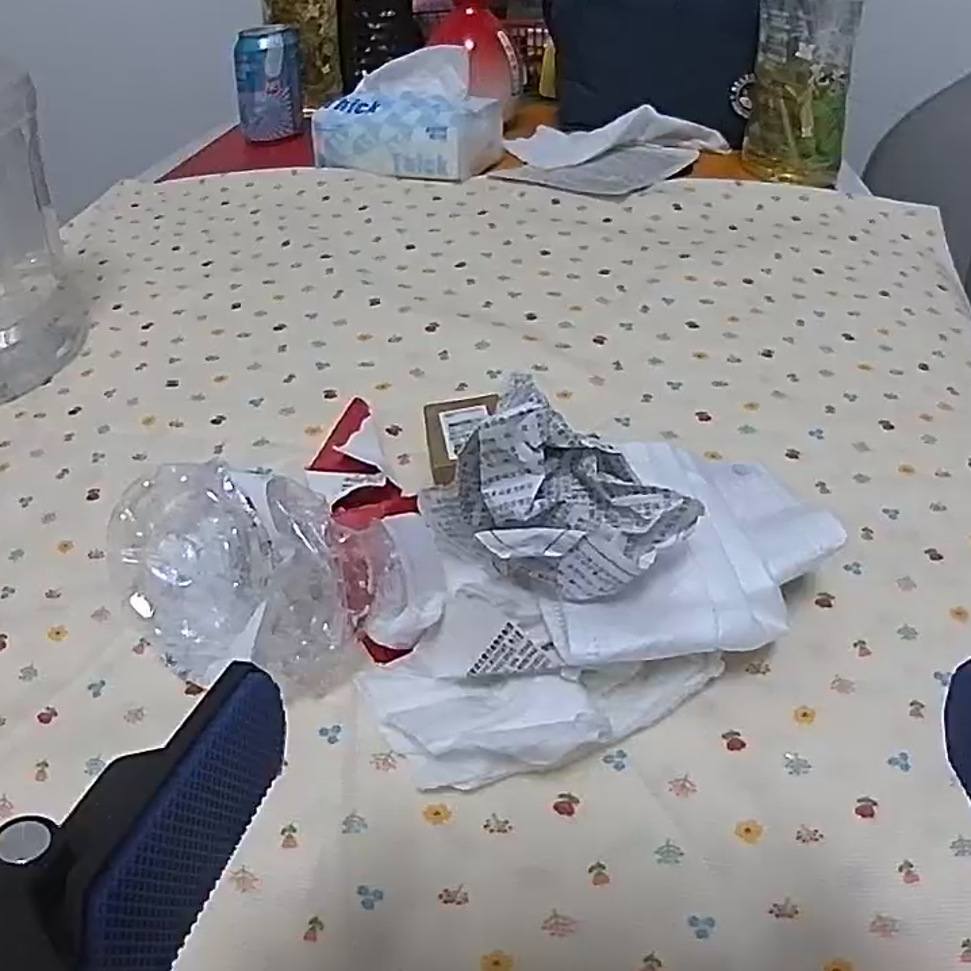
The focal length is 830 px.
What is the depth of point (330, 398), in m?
0.38
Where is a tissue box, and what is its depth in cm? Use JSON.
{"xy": [409, 131], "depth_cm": 60.3}
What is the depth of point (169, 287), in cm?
47.5
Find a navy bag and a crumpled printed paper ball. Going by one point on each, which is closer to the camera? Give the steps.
Navy bag: pixel (659, 23), depth ~ 68.2 cm
Crumpled printed paper ball: pixel (564, 490), depth ~ 23.8 cm
Comparison: 23.8 < 68.2
Answer: crumpled printed paper ball
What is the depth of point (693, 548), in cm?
26.1
